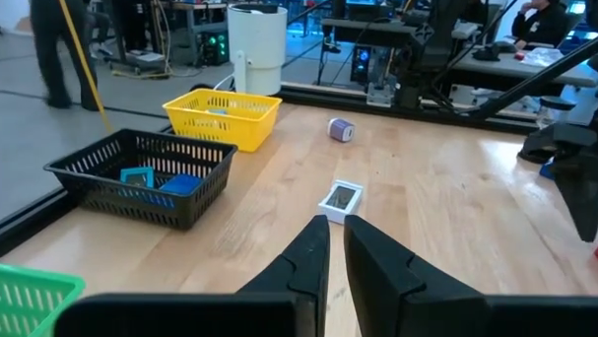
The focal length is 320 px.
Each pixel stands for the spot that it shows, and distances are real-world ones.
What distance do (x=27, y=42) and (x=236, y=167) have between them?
6190 millimetres

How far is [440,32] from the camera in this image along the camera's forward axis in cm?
56.4

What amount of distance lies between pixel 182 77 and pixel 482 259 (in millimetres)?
3903

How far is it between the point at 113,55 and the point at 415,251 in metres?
4.265

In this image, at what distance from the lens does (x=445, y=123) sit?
2.093 feet

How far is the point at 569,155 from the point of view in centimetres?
29.7

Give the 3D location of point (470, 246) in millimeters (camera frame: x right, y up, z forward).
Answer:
(174, -79, 319)

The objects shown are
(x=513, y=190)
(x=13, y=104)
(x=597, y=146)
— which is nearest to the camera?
(x=597, y=146)

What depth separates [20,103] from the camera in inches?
115.83

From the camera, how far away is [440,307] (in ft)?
0.147

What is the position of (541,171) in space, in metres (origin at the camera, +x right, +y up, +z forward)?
(0.362, -0.005, 0.467)

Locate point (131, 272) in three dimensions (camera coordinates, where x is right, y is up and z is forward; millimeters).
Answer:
(-139, -87, 266)

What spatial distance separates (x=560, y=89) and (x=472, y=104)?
283 mm

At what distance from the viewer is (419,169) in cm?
46.1

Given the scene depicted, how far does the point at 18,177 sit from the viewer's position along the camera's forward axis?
73.99 inches

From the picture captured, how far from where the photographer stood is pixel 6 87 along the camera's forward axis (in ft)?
10.703

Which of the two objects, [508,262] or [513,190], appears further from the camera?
[513,190]

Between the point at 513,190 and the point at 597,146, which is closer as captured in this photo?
the point at 597,146

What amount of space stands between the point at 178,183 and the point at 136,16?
13.064 feet

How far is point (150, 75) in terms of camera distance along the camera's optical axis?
368.5 cm

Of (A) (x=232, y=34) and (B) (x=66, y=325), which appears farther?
(A) (x=232, y=34)

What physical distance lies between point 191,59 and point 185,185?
12.528 ft

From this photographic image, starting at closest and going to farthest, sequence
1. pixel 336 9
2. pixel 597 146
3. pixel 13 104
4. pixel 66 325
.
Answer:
pixel 66 325 < pixel 597 146 < pixel 336 9 < pixel 13 104
